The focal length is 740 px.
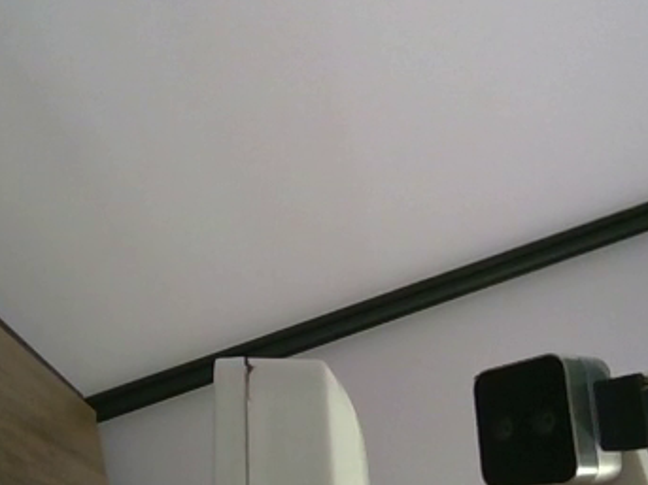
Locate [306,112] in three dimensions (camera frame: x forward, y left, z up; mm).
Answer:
(705, 16, 119)

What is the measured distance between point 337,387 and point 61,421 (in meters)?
0.793

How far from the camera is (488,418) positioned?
0.822 feet

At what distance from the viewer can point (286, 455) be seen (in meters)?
0.073

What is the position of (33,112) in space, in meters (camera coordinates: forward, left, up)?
(0.606, 0.236, 0.105)

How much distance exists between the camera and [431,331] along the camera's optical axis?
3.242 ft

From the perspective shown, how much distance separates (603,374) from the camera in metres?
0.237

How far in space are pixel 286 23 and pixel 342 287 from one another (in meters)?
0.413

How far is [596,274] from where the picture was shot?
1.005 meters

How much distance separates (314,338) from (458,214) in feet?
0.818

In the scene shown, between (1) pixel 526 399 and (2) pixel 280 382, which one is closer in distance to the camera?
(2) pixel 280 382

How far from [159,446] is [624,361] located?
604 millimetres

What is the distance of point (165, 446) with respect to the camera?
94.0cm

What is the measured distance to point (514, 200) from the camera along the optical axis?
930mm

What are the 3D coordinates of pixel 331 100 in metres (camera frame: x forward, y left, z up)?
(0.705, -0.007, 0.129)

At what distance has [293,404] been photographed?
7.6 centimetres

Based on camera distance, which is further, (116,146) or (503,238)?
(503,238)

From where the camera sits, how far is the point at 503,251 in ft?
3.333

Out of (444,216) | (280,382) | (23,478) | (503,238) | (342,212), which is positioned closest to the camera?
(280,382)

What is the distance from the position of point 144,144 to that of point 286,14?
0.170 metres

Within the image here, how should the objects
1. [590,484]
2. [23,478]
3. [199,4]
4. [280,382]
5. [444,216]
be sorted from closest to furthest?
1. [280,382]
2. [590,484]
3. [199,4]
4. [23,478]
5. [444,216]

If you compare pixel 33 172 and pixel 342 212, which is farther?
pixel 342 212

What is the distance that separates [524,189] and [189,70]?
466 mm
